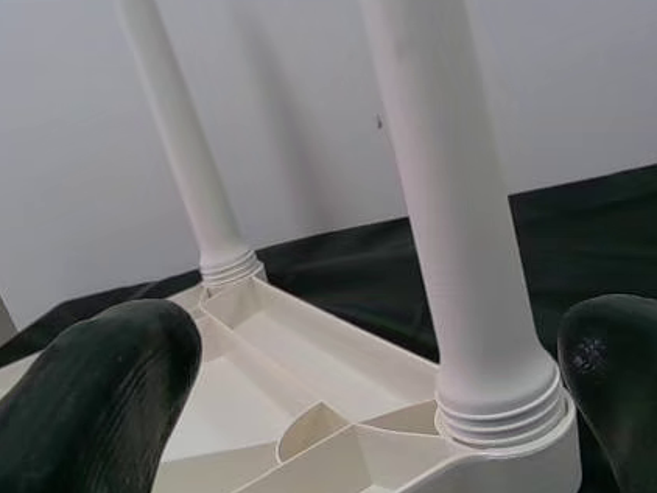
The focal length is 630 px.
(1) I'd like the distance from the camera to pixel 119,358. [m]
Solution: 0.076 meters
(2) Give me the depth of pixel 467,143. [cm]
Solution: 22.1 centimeters
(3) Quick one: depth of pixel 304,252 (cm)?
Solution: 63.1 centimeters
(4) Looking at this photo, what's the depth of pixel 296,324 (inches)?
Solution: 17.3 inches
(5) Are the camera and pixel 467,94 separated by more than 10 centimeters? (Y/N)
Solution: Y
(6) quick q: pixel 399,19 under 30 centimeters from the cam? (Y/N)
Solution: Y
